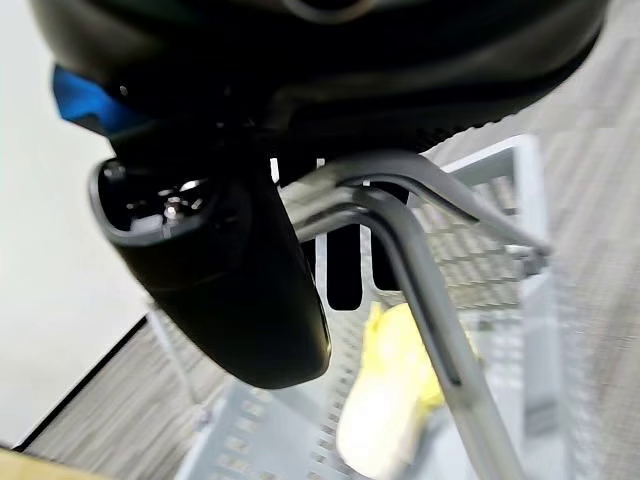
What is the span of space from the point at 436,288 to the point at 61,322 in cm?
183.7

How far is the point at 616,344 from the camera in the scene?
1.721 feet

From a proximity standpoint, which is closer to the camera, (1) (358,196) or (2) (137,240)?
(2) (137,240)

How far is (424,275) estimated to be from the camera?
0.073m

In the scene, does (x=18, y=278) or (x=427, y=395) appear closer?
(x=427, y=395)

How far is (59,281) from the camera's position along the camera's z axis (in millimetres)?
1374

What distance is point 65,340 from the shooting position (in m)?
1.419

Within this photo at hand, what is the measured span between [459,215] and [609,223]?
2.711 ft

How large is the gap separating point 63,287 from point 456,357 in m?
1.792

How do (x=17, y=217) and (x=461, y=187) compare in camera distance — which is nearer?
(x=461, y=187)

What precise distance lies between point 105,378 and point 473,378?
6.025 feet

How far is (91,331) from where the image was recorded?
147.4 cm

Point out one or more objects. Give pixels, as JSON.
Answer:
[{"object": "wire handle", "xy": [420, 259]}]

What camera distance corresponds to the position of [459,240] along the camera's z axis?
0.291m

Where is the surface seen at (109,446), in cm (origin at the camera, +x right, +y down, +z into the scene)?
(-75.3, 70.6, 108.0)

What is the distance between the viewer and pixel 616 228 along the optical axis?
2.171ft

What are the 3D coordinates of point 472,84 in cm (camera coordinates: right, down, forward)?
(2.7, -2.9, 5.3)

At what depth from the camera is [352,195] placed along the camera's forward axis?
0.077 m
